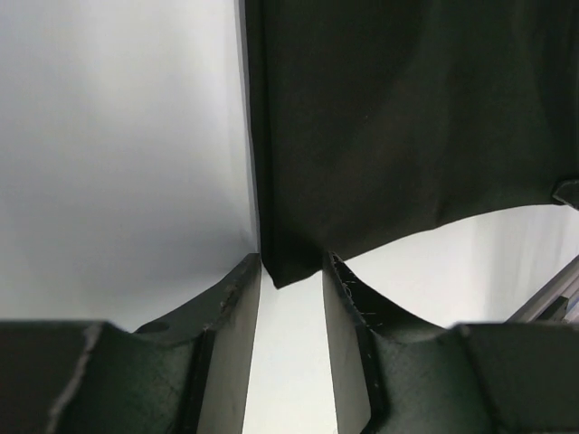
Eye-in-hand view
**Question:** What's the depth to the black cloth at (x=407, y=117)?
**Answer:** That's 0.174 m.

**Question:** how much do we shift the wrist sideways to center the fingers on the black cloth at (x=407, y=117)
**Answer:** It comes to 0.059 m to the right.

